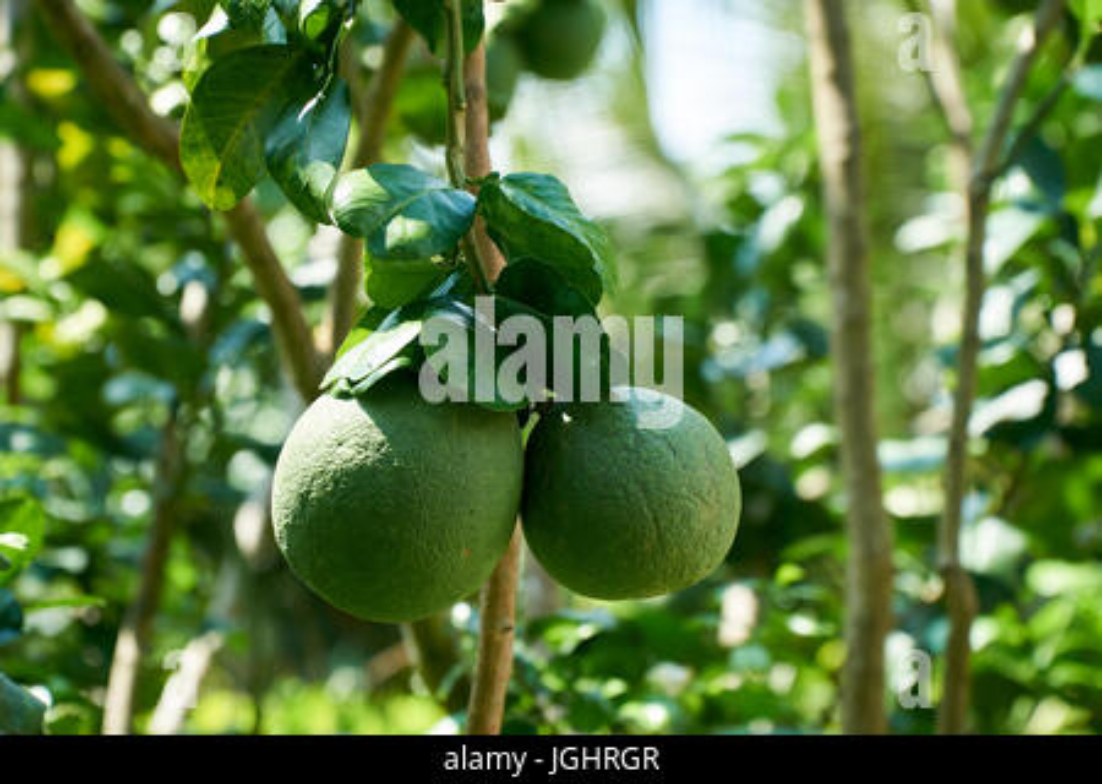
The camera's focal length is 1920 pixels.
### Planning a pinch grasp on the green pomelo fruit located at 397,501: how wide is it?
Something like 5.7 inches.

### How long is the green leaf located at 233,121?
Estimated 4.0 inches.

